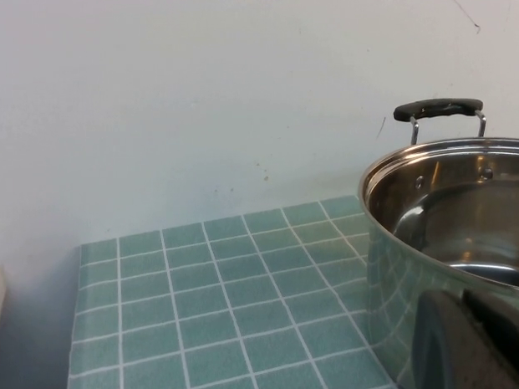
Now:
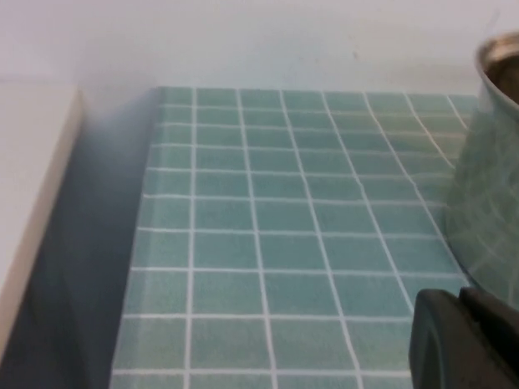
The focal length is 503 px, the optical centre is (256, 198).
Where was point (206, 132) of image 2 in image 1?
[131, 285]
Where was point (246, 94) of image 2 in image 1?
[169, 234]
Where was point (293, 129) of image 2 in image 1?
[218, 261]
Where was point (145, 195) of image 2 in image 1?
[71, 376]
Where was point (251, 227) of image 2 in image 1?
[183, 386]
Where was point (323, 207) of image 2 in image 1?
[254, 342]
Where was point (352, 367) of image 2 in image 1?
out of view
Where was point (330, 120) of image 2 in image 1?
[252, 243]
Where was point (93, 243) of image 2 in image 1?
out of view
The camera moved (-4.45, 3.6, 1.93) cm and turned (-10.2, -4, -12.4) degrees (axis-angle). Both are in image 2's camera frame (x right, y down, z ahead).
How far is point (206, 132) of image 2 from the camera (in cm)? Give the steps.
In image 1: (131, 285)
Lens distortion: small
Corrected for the turn = (131, 285) rotated by (10.2, 4, 12.4) degrees = (163, 170)
Parallax in x = 163 - 206 = -43 px
Pixels from centre = 163 - 256 = -93 px
Depth = (focal length × move right - pixels from centre × move ahead) / parallax = (503 × (-4.45) - (-93) × 1.93) / (-43) = (-2238.35 - (-179.49)) / (-43) = -2058.86 / (-43) = 47.9 cm
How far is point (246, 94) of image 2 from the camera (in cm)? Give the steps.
In image 1: (169, 234)
Lens distortion: small
Corrected for the turn = (169, 234) rotated by (10.2, 4, 12.4) degrees = (208, 129)
Parallax in x = 208 - 246 = -38 px
Pixels from centre = 208 - 256 = -48 px
Depth = (focal length × move right - pixels from centre × move ahead) / parallax = (503 × (-4.45) - (-48) × 1.93) / (-38) = (-2238.35 - (-92.64)) / (-38) = -2145.71 / (-38) = 56.5 cm
